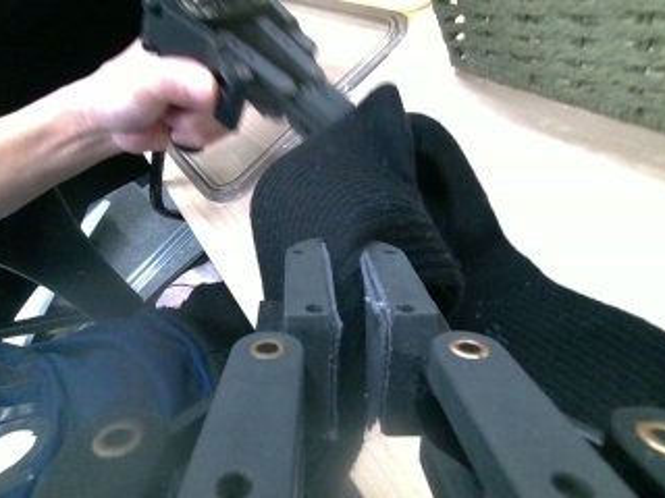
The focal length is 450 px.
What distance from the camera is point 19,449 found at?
0.252 meters

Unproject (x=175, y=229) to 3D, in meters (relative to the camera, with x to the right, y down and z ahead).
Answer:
(-0.518, -0.065, 1.455)

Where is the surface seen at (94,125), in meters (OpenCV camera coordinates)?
(-0.169, -0.088, 0.307)

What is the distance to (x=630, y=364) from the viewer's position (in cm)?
15.6

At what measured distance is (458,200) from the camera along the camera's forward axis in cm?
22.3

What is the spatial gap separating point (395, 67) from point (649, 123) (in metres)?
0.165

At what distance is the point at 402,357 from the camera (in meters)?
0.078

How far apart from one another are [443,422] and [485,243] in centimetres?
14.9

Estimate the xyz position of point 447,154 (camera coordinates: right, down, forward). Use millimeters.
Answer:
(60, -50, 243)

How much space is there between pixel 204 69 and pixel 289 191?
11.9 cm

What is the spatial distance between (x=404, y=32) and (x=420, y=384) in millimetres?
316

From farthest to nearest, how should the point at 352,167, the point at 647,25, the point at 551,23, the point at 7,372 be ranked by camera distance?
the point at 7,372 → the point at 551,23 → the point at 647,25 → the point at 352,167

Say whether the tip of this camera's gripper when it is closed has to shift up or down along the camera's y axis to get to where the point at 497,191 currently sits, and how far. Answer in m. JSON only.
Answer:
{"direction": "up", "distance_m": 0.034}

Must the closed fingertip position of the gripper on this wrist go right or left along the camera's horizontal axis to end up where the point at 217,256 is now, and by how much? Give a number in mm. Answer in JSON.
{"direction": "left", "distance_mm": 78}

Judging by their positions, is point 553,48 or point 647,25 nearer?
point 647,25

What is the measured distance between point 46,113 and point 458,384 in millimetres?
356

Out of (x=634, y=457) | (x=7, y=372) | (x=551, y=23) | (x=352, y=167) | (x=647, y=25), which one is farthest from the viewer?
(x=7, y=372)

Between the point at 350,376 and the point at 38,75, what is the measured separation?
129.2 cm

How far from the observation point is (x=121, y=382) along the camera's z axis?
30.1 centimetres

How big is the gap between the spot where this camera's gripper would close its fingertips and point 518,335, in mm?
100

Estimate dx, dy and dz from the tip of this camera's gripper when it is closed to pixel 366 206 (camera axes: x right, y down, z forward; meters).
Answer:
(0.008, -0.018, 0.010)

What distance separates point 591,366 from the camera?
0.530 ft

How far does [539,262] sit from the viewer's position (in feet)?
0.652

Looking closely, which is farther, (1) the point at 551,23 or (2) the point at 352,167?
(1) the point at 551,23

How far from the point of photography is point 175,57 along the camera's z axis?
226 millimetres

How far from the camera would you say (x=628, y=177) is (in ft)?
0.657
